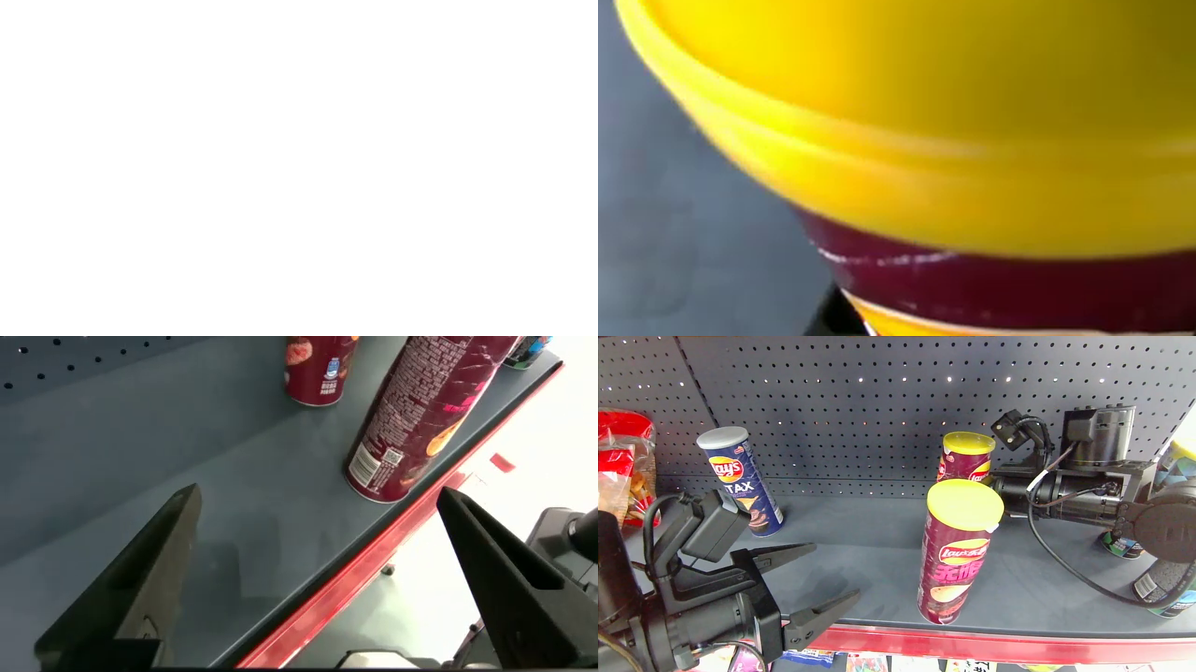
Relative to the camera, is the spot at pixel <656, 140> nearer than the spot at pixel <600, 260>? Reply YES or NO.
NO
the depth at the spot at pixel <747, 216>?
~0.286 meters
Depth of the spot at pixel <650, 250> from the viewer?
~0.287 meters
